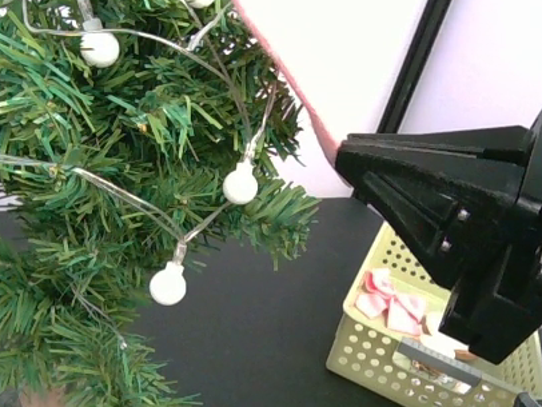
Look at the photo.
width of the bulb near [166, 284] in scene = 0.6 in.
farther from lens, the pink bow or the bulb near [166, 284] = The pink bow.
